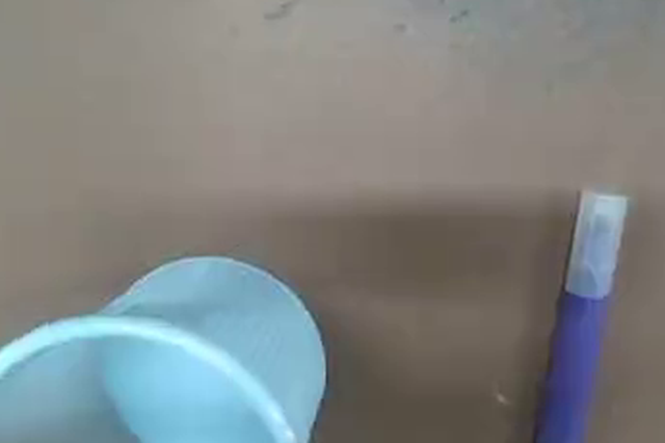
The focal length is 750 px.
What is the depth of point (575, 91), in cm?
25.0
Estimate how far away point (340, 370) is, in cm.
27.0
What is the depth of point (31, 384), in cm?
20.8
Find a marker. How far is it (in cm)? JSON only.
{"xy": [573, 366], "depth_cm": 26.1}
